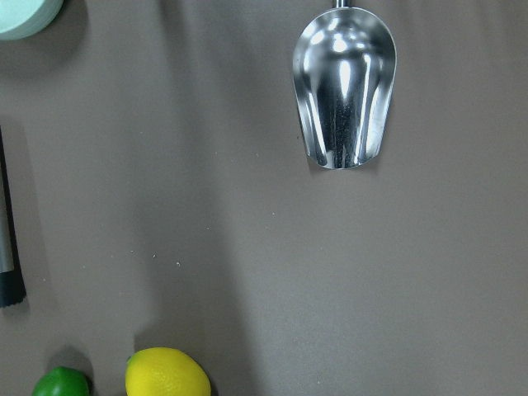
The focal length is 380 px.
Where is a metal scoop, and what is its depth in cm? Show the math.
Pixel: (344, 91)
Opposite edges: (294, 84), (393, 84)
Apparent size = 393 - 294 = 99 px
Physical size: about 9.3 cm
Distance from the camera = focal length * physical size / apparent size = 380 * 9.3 / 99 = 35.7 cm
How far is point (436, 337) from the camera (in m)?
0.392
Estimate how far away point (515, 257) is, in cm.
38.7
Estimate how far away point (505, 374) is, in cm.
38.9
